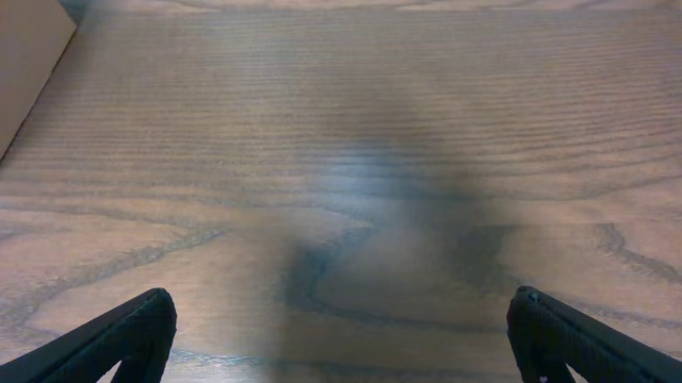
Query: Order the spot at (436, 363) and the spot at (38, 136) by distance to the camera: which is closest? Return JSON.
Result: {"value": "spot at (436, 363)"}
Query: Determine whether the spot at (465, 119) is positioned at a distance of less than 5 in from the camera. Return JSON.
Result: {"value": false}
Query: Compare the depth of the spot at (348, 153) and the spot at (273, 333). Which is farther? Return JSON.
Result: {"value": "spot at (348, 153)"}
Query: What's the distance to the spot at (65, 322) from the camera position? Measure in inches. Return JSON.
Result: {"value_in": 6.6}
Query: need distance the spot at (348, 153) to the spot at (38, 136)
Measure in inches. Return JSON.
Result: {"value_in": 7.6}
Query: What's the depth to the spot at (19, 214)? Measure in inches. Return JSON.
Result: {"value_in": 7.5}
